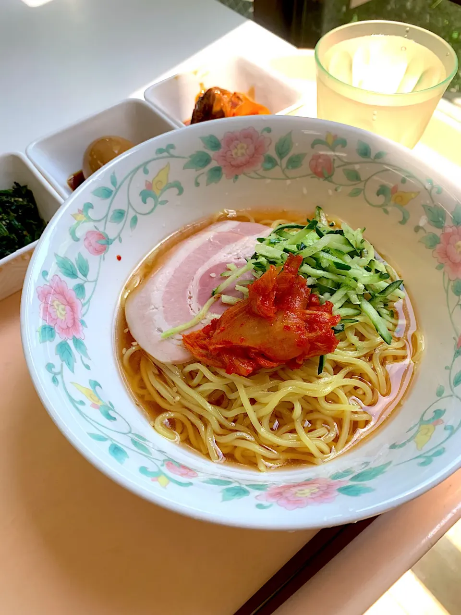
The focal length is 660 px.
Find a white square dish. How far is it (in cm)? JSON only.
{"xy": [227, 79], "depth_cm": 45.6}
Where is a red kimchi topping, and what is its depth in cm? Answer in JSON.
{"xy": [269, 326], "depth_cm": 30.6}
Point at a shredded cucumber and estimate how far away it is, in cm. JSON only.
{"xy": [324, 271], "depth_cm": 33.2}
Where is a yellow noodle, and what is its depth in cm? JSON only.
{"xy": [271, 398], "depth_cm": 31.6}
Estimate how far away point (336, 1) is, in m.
0.490
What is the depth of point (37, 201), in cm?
39.7
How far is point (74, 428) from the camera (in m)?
0.263
